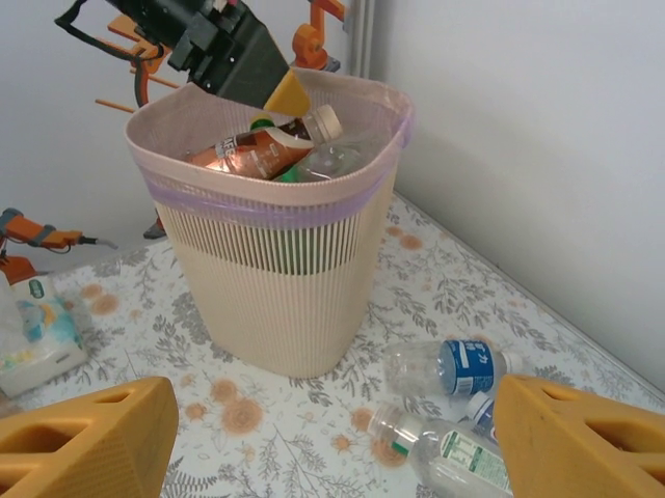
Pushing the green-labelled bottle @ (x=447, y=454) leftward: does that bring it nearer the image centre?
Yes
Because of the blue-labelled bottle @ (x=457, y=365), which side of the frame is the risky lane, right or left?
Right
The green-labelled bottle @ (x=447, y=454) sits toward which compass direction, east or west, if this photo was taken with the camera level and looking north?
East
